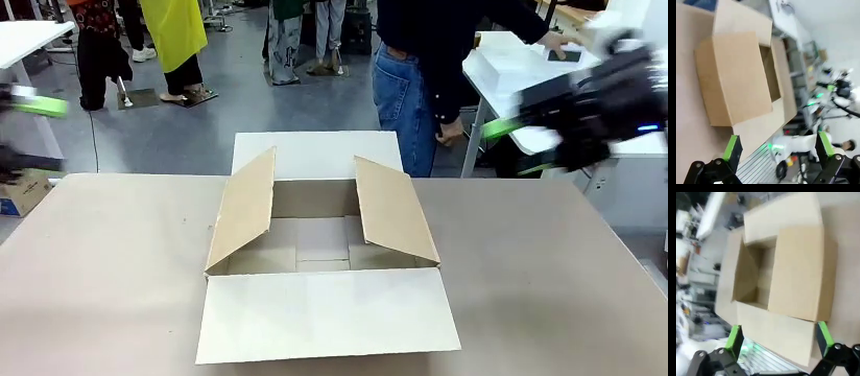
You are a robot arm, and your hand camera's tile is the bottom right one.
What's the depth of the spot at pixel column 728, row 261 in this frame?
(A) 367.9 centimeters (B) 178.2 centimeters (C) 41.8 centimeters (D) 86.3 centimeters
D
What depth does the camera see the spot at pixel column 799, row 325 at?
(A) 33.0 centimeters (B) 5.0 centimeters (C) 9.3 centimeters (D) 17.6 centimeters
A
Does the box at pixel column 780, row 269 lie farther from the camera than the spot at pixel column 682, row 242?
(A) Yes (B) No
B
